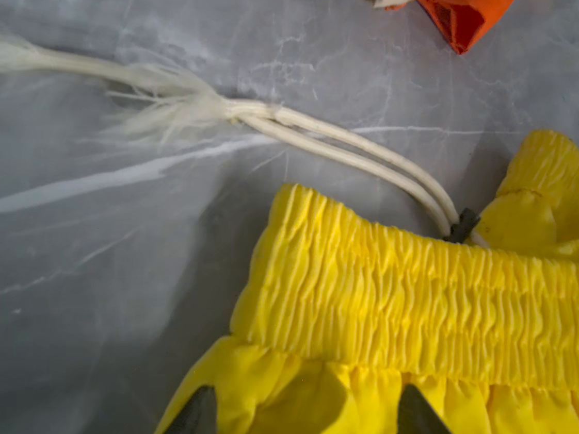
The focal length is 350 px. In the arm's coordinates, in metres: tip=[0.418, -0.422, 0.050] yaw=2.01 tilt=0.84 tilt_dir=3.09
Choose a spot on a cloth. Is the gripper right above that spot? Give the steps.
Cloth: pixel (517, 328)
Going straight down, the gripper lands at: (292, 400)
Error right in the image ≈ 0.087 m
Error up in the image ≈ 0.016 m
Image right, in the arm's axes = (cos(yaw), sin(yaw)) = (cos(2.01), sin(2.01)) = (-0.425, 0.905)
Image up, in the arm's axes = (-sin(yaw), cos(yaw)) = (-0.905, -0.425)
Move = error right × image right + error up × image up = 0.087 × (-0.425, 0.905) + 0.016 × (-0.905, -0.425) = (-0.051, 0.072) m
Target = tip + move = (0.418, -0.422) + (-0.051, 0.072) = (0.367, -0.350) m
Distance to move = √((-0.051)² + 0.072²) = 0.088 m
Lined up (within 0.02 m)? 0.088 ≥ 0.02, so no
